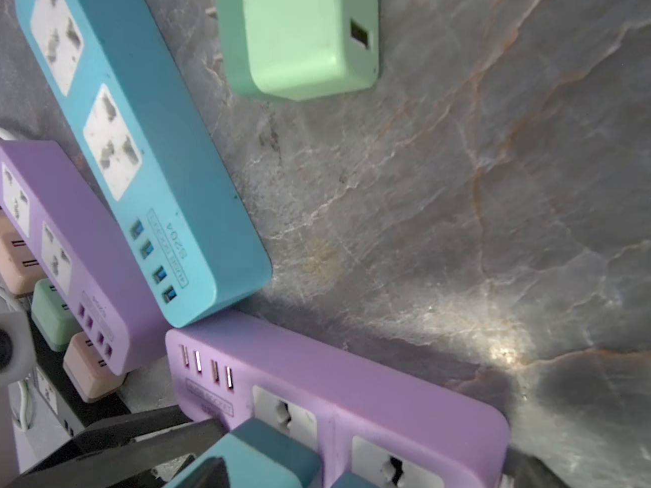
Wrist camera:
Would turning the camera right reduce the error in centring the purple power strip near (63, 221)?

No.

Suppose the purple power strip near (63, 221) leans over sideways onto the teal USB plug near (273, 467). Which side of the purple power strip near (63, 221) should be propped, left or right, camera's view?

Right.

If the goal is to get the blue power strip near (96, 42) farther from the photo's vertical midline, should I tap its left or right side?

Right.

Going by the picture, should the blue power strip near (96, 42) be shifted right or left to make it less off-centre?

Right.

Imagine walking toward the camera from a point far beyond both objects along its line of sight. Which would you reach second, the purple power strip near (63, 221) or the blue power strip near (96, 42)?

The blue power strip.

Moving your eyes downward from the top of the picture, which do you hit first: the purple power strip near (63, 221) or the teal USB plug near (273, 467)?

The purple power strip.

